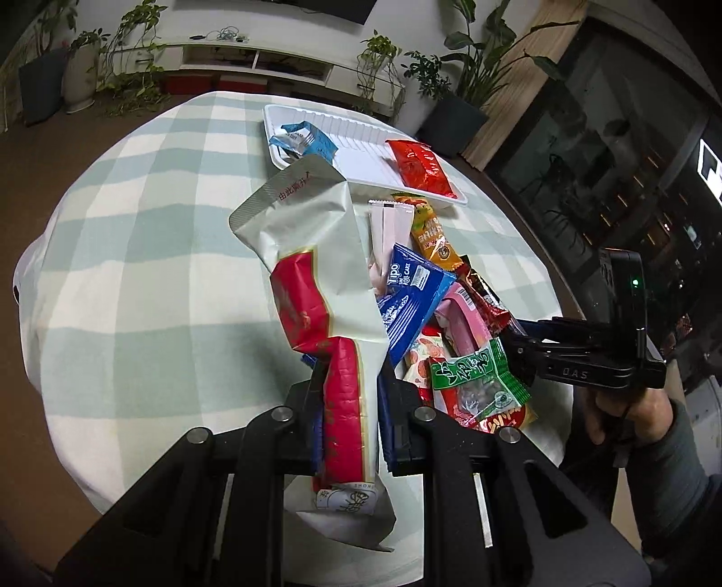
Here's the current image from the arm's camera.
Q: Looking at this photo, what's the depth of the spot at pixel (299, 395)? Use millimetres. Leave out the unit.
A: 87
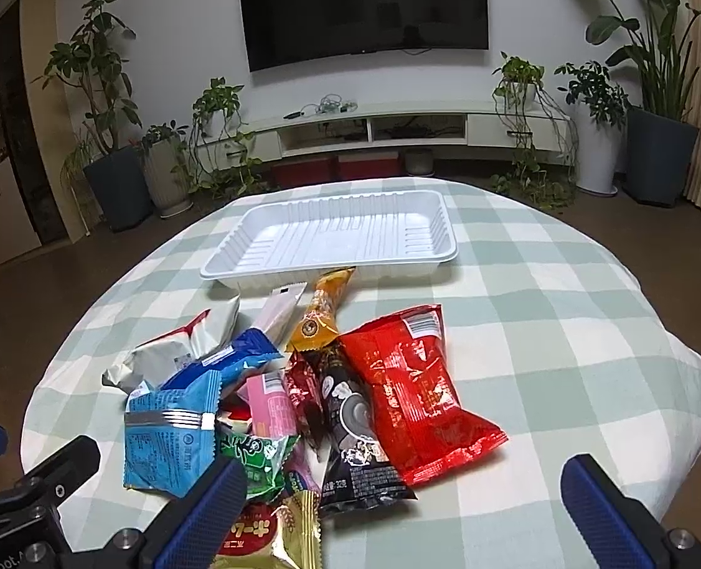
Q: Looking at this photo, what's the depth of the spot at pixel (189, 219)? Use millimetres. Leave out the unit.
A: 2285
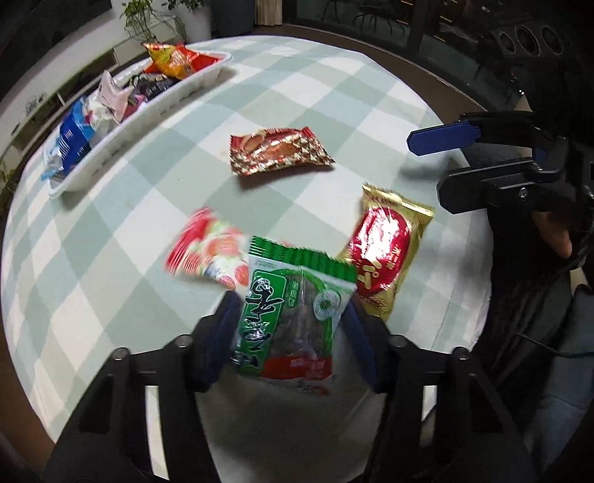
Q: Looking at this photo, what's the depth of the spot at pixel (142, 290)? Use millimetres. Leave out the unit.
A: 129
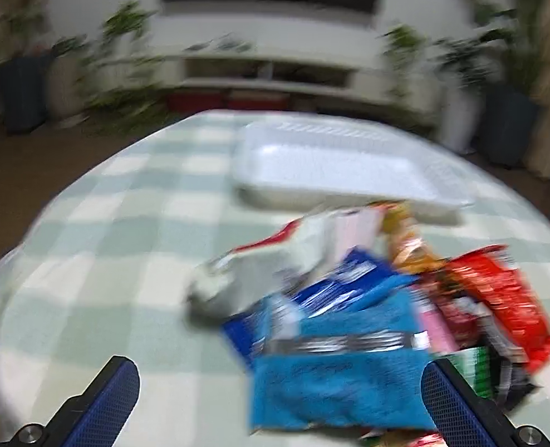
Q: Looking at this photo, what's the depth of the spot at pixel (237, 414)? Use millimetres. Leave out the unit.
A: 173
